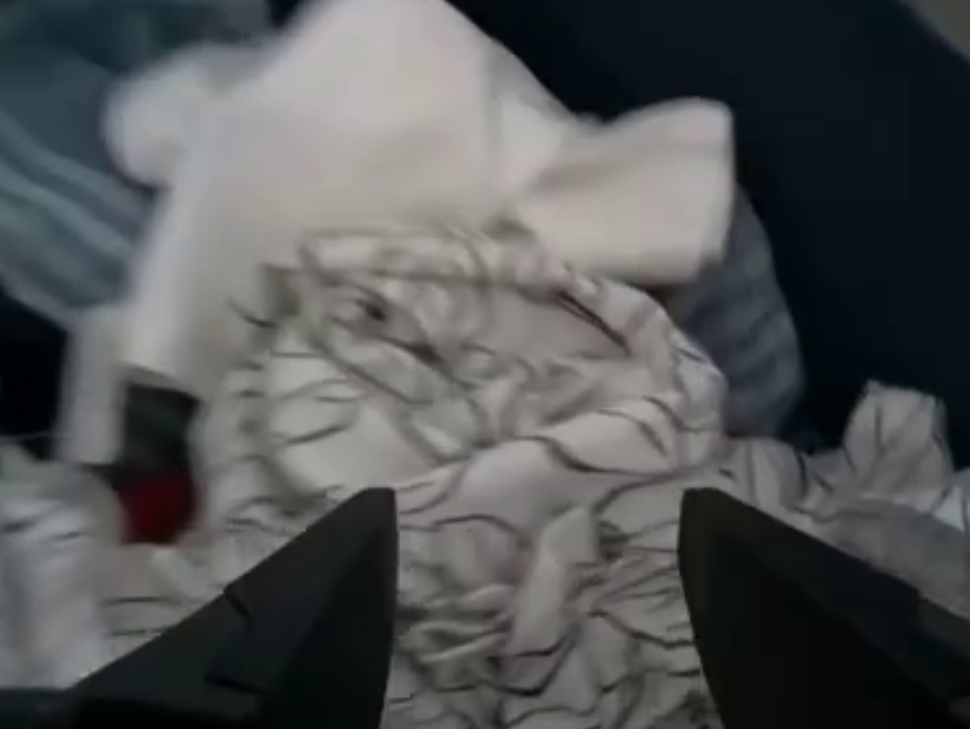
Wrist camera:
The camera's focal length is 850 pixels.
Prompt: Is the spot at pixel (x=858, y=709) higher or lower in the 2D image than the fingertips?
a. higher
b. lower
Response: b

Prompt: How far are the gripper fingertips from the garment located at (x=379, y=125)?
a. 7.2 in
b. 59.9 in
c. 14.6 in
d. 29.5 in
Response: a

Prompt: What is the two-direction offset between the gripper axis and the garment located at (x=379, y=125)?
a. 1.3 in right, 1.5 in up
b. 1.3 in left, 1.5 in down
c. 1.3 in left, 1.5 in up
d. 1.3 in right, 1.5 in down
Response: c

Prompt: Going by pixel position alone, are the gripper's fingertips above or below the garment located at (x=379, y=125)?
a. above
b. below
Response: b

